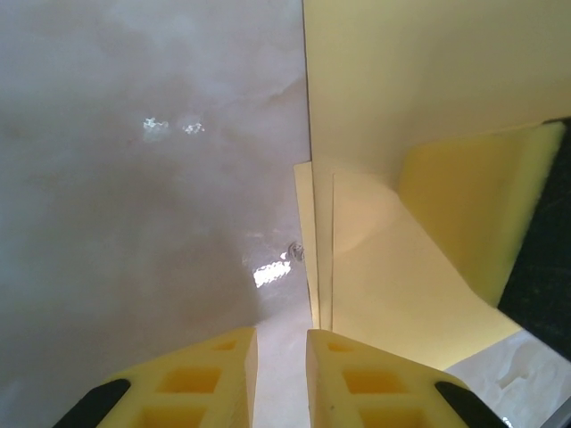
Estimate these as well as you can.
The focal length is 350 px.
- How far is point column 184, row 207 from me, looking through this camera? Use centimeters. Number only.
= 8.6
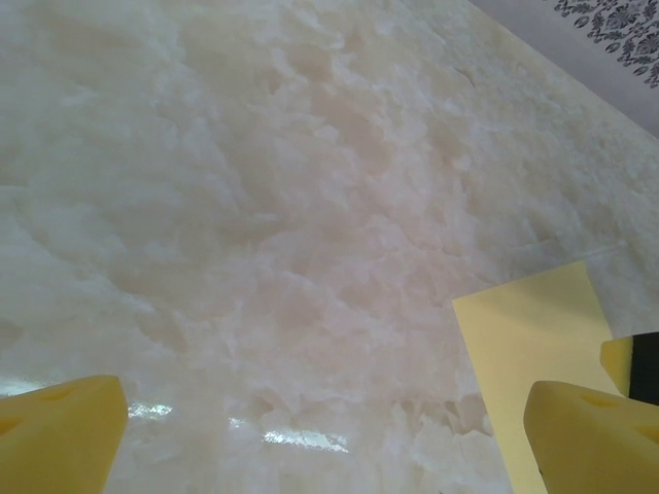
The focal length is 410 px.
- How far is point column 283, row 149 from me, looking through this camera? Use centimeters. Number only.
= 27.1
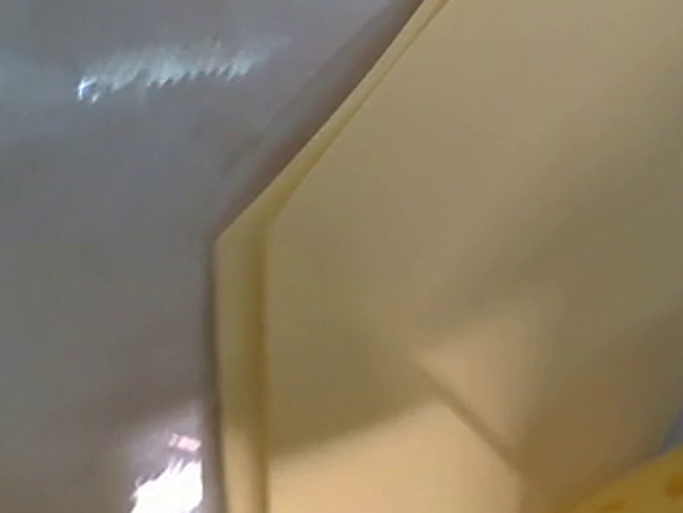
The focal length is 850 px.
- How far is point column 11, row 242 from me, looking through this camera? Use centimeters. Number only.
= 9.3
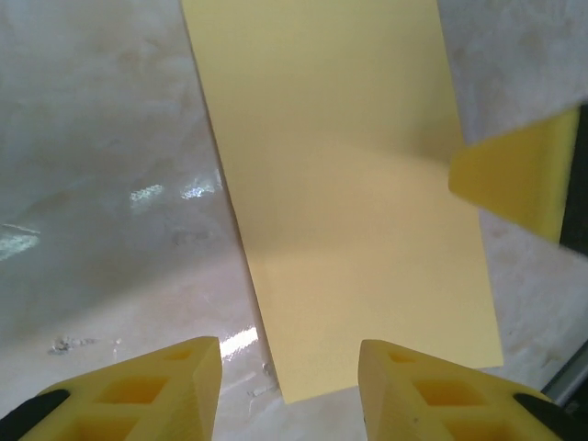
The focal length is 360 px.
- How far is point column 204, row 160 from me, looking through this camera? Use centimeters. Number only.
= 14.3
